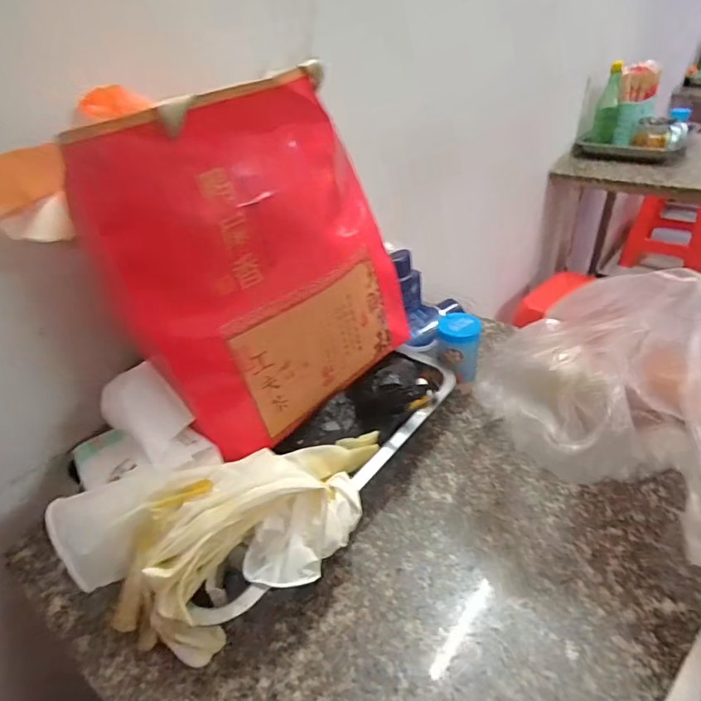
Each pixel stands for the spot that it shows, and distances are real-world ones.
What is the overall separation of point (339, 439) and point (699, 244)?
8.075ft

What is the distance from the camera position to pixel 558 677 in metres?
0.32

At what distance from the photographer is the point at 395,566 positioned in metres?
0.39

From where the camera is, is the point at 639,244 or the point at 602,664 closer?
the point at 602,664

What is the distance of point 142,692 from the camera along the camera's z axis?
33.1cm

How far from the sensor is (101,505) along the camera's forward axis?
336mm

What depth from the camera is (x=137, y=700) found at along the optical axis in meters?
0.33

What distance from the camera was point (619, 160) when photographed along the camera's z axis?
1300 mm

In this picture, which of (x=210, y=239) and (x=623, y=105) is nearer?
(x=210, y=239)

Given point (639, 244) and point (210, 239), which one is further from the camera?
point (639, 244)

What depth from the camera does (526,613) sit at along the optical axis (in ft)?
1.16

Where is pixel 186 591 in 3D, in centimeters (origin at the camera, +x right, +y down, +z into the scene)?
(-11.2, 16.5, 32.0)

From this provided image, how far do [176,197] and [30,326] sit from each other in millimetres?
262

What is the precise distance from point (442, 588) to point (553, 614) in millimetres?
83

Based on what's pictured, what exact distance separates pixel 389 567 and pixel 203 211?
0.32m

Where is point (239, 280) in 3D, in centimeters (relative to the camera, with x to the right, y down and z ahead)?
(-8.5, -5.4, 35.7)

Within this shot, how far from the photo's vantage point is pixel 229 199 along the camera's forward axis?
1.090 feet

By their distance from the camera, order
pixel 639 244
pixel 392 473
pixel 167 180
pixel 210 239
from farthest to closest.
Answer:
1. pixel 639 244
2. pixel 392 473
3. pixel 210 239
4. pixel 167 180

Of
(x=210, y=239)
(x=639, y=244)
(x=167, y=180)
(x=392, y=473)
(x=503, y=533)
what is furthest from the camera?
(x=639, y=244)

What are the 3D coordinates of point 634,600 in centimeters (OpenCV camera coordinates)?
(21.6, 19.0, 35.4)

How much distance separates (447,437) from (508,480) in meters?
0.08

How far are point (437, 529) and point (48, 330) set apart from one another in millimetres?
427

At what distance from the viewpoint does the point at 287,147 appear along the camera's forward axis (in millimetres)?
351
